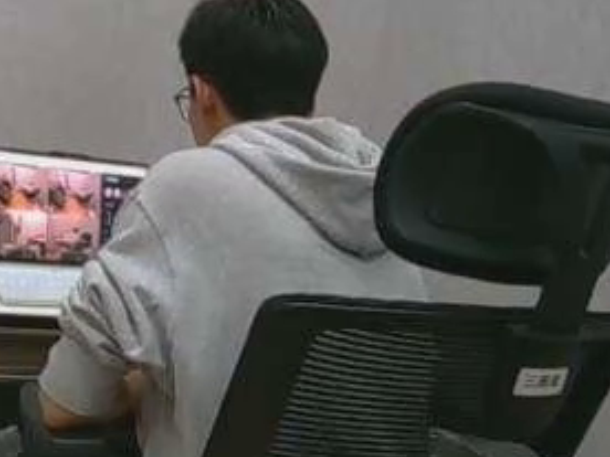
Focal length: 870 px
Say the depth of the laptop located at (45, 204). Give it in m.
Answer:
1.690
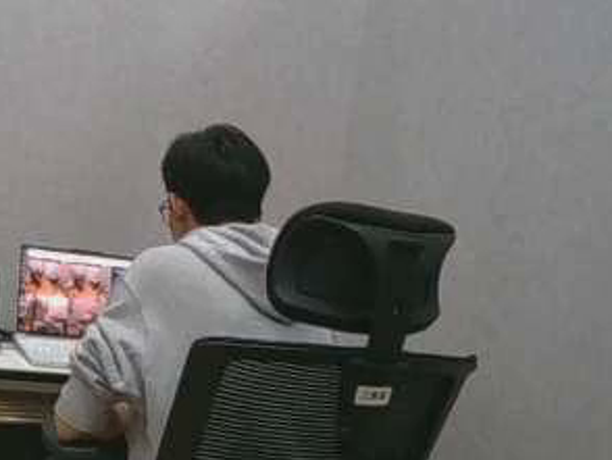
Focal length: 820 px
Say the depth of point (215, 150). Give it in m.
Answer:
1.459
